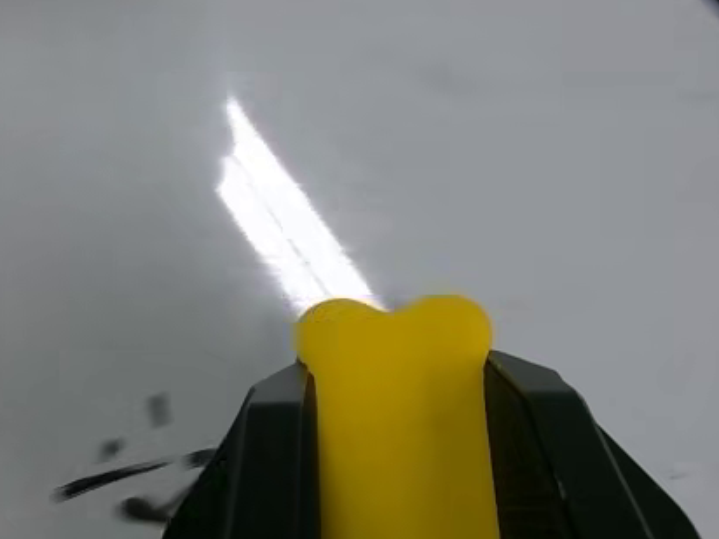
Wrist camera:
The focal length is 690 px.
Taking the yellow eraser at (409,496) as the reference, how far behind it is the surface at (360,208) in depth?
about 63 mm
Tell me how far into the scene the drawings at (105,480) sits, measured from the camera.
about 128 mm
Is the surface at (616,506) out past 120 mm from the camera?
nope
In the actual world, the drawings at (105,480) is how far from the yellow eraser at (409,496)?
about 71 mm
